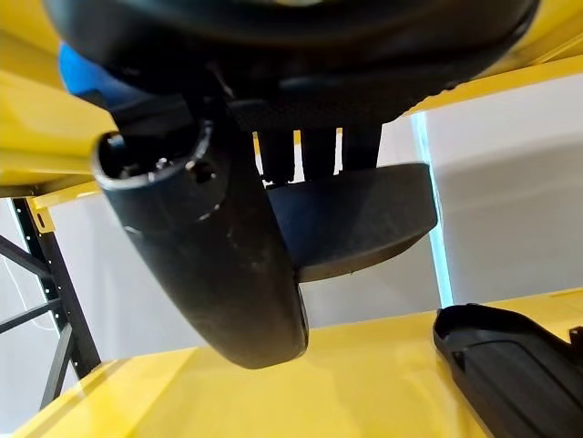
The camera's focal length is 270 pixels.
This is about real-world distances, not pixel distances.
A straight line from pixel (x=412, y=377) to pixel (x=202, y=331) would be 36 cm long.
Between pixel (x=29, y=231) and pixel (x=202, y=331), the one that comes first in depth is pixel (x=202, y=331).
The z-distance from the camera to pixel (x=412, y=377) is 34 cm.
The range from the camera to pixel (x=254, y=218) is 6 cm.
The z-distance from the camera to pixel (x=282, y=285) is 7 cm.
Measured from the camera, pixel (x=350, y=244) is 8 cm away.
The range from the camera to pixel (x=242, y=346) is 7 cm.
